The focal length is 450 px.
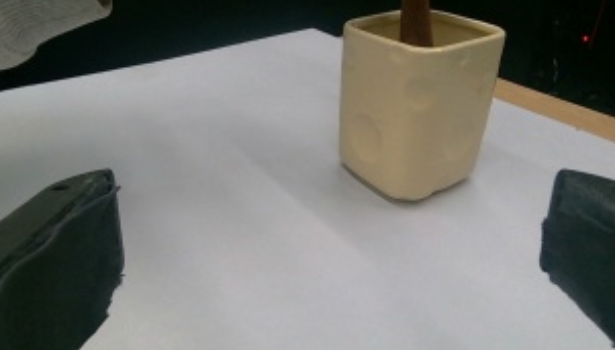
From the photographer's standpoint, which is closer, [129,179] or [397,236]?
[397,236]

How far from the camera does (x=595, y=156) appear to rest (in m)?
0.364

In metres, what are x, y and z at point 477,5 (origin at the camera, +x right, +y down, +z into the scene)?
(0.624, -0.626, 1.626)

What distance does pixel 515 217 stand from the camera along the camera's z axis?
29.6 cm

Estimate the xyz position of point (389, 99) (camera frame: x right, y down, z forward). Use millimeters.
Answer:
(49, -46, 269)

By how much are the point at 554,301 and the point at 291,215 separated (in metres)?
0.157

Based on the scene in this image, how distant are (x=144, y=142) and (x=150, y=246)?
0.443 ft

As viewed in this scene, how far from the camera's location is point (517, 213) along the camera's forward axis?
30.0cm

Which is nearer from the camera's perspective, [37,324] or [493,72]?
[37,324]

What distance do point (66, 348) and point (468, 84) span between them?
254mm

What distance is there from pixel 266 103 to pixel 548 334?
0.311 m

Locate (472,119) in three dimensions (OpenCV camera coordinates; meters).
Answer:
(0.106, -0.036, 0.288)

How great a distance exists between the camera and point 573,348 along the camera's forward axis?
215mm

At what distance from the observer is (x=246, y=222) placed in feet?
0.957

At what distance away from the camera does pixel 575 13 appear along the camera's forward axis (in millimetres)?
1696

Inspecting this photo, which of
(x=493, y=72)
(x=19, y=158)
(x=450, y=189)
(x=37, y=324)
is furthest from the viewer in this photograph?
(x=19, y=158)

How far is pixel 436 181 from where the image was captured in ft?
0.983

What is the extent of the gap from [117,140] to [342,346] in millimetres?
268

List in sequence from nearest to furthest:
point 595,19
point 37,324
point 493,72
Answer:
point 37,324, point 493,72, point 595,19

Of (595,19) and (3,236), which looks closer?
(3,236)

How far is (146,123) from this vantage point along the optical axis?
405 millimetres

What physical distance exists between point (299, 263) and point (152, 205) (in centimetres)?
11.5

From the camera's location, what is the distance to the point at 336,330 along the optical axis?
0.732 ft
